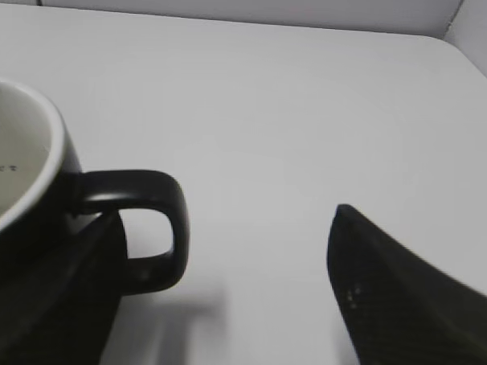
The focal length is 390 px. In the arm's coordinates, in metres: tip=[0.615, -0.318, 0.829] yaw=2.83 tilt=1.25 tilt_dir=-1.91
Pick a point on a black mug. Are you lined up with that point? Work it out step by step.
Black mug: at (24, 220)
Spot straight below the gripper: (217, 324)
Gap right in the image ≈ -0.047 m
Gap up in the image ≈ -0.018 m, after correcting for the viewing angle (in raw pixels, the point is above the landing spot)
Image right, in the arm's axes = (cos(yaw), sin(yaw)) = (cos(2.83), sin(2.83)) = (-0.952, 0.307)
Image up, in the arm's axes = (-sin(yaw), cos(yaw)) = (-0.307, -0.952)
Move = gap right × image right + gap up × image up = -0.047 × (-0.952, 0.307) + (-0.018) × (-0.307, -0.952) = (0.050, 0.003) m
Goal = tip + move = (0.615, -0.318) + (0.050, 0.003) = (0.665, -0.315) m
Distance to move = √(0.050² + 0.003²) = 0.050 m
Lined up (within 0.02 m)? 0.050 ≥ 0.02, so no
